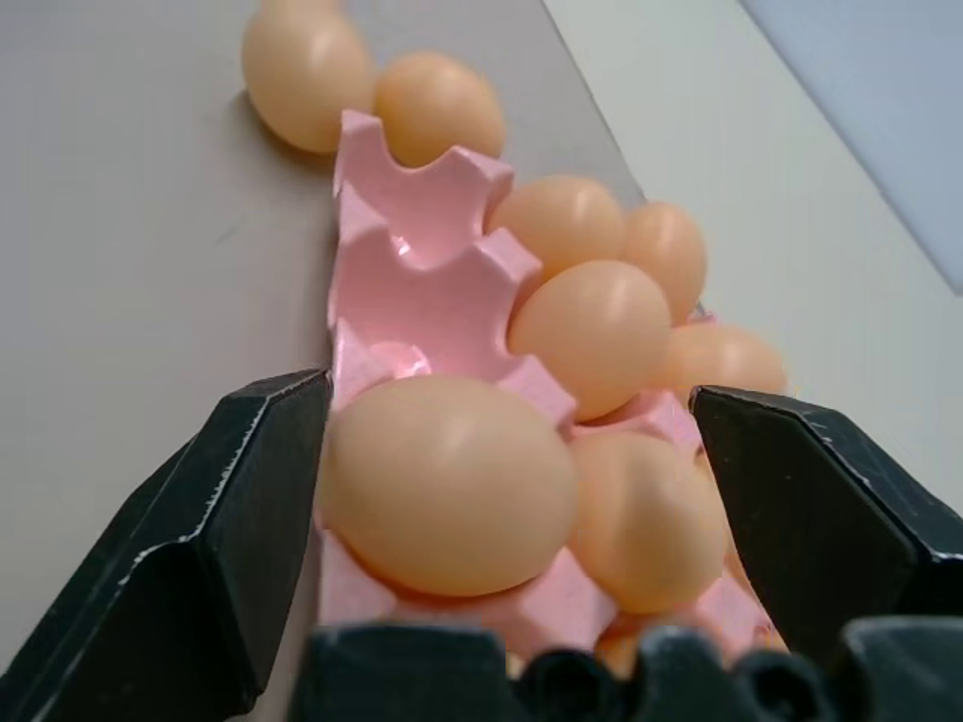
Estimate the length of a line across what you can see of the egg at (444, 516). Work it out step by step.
Actual size ≈ 3.8 cm
Opposite edges: (434, 594), (464, 378)
Apparent size = √((464 − 434)² + (594 − 378)²) = 218 px
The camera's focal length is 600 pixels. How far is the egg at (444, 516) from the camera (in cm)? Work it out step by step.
Distance = focal length × actual size ÷ apparent size = 600 × 3.8 ÷ 218 = 10.5 cm
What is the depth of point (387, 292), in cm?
15.8
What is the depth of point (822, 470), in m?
0.069
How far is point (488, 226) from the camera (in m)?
0.177
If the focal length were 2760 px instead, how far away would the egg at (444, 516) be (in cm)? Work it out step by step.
Distance = focal length × actual size ÷ apparent size = 2760 × 3.8 ÷ 218 = 48.1 cm
